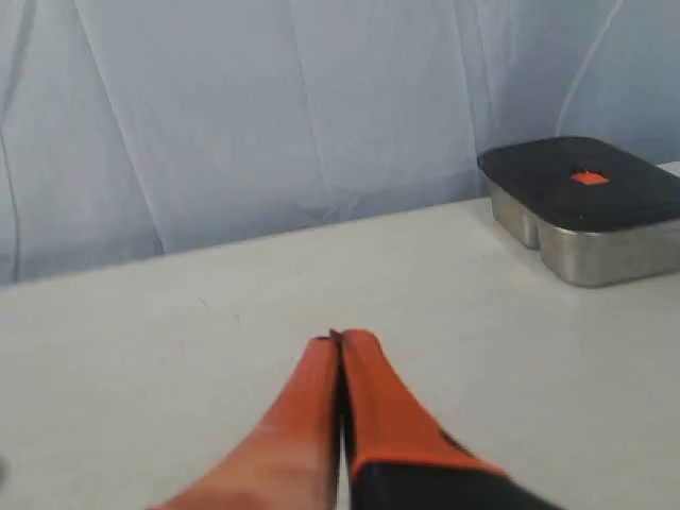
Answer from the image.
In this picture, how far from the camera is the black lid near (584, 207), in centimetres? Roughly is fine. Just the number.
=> 49
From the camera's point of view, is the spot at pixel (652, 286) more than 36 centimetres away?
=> yes
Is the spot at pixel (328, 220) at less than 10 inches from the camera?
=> no
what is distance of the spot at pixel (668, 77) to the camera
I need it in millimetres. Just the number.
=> 723
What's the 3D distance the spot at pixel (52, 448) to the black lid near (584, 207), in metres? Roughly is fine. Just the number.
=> 0.50
